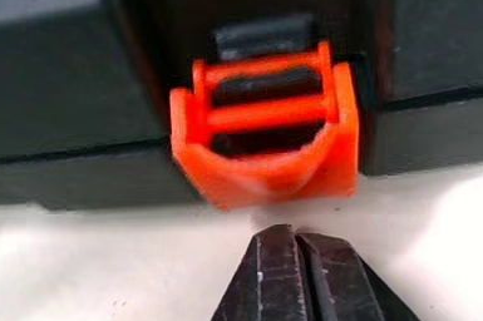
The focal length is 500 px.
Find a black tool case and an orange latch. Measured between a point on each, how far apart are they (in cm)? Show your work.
Black tool case: at (29, 53), depth ≈ 6.8 cm
Orange latch: at (274, 164), depth ≈ 7.5 cm
Offset across the image ≈ 3.6 cm
Depth offset = 7.5 - 6.8 = 0.7 cm
Total distance = √(offset across the image² + depth offset²) = √(3.6² + 0.7²) = 3.7 cm
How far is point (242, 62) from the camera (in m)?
0.077
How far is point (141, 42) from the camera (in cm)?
7.1
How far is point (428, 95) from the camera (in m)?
0.078
